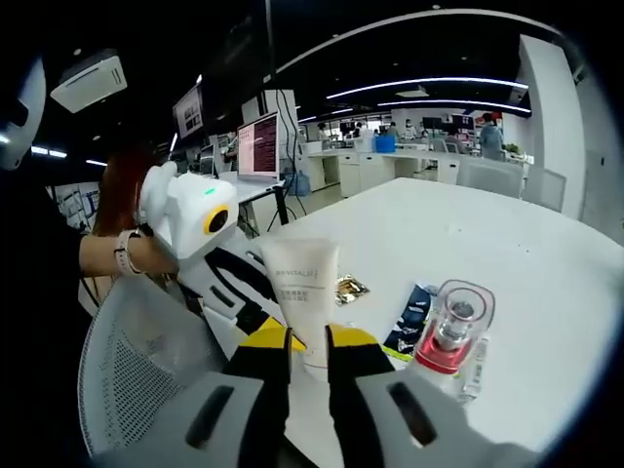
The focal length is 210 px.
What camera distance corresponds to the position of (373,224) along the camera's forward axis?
57.8 centimetres

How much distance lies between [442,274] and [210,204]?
15.39 inches

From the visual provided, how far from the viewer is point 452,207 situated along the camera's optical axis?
23.95 inches

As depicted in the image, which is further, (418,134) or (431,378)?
(418,134)

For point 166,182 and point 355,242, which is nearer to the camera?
point 166,182

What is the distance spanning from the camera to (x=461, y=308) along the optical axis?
8.6 cm

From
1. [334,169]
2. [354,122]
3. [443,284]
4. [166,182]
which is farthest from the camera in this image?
[354,122]

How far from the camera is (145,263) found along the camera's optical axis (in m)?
0.167

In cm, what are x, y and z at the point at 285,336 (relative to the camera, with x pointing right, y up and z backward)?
(-1.2, -5.2, -9.4)

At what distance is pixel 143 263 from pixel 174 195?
0.108 meters

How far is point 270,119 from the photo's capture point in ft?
1.929

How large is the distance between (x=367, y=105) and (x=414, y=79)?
1781 mm

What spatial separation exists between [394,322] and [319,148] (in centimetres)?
380.9

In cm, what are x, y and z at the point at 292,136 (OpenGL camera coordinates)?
(-38.5, 212.4, -408.5)

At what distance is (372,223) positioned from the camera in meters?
0.584

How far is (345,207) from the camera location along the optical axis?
2.456ft

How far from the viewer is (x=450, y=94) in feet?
11.435

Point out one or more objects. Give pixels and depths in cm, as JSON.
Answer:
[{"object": "tube", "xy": [304, 297], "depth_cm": 14.6}]
